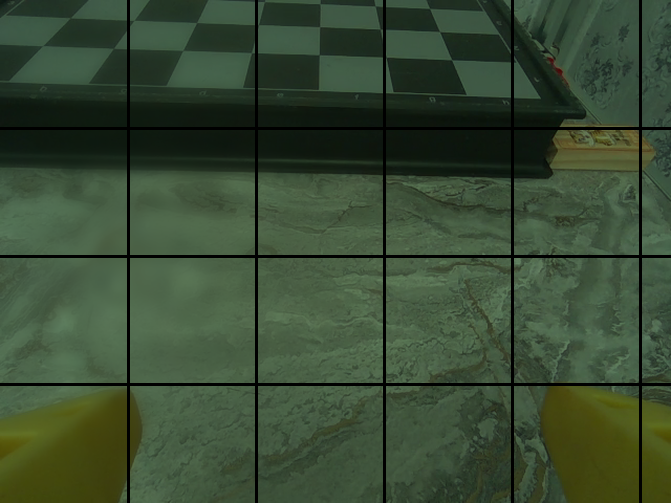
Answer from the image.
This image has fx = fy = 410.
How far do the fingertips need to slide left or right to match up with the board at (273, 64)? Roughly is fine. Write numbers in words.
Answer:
Left four centimetres.
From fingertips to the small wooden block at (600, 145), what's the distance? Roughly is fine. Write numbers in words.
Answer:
Twenty-three centimetres.
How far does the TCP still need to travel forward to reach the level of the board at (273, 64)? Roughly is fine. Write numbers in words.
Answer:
Nineteen centimetres.
